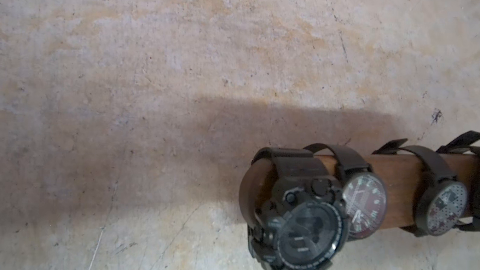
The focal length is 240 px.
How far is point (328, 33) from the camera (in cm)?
29.5
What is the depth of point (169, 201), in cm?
19.9
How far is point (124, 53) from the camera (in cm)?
21.2
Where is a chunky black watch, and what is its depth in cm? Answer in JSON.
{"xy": [299, 229], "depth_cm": 12.1}
